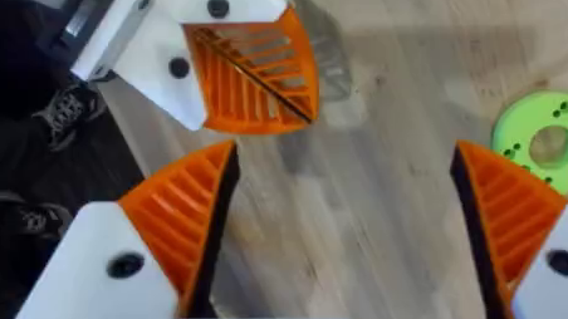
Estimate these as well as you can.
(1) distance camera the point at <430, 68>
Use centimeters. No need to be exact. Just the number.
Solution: 39
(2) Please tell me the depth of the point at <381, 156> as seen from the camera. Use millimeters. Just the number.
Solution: 415
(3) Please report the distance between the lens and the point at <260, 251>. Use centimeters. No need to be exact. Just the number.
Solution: 46
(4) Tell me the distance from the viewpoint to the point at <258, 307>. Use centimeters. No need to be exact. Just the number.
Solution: 48
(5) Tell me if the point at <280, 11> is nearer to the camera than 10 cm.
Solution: No
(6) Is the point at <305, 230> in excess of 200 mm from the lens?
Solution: Yes
